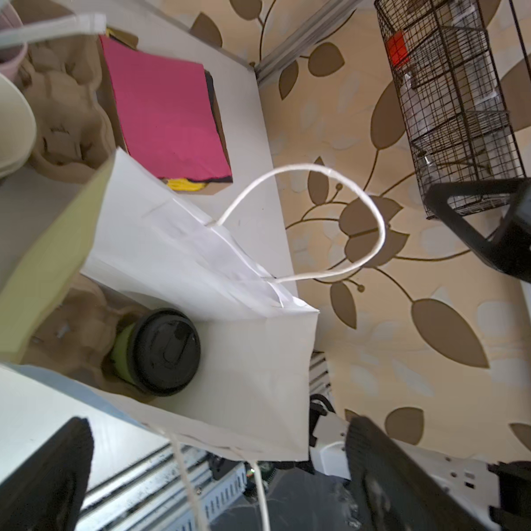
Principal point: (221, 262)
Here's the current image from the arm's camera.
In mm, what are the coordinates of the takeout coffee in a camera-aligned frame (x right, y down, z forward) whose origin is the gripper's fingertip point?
(-62, 36, 224)
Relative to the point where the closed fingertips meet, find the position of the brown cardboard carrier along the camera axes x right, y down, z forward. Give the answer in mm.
(-171, 12, 259)
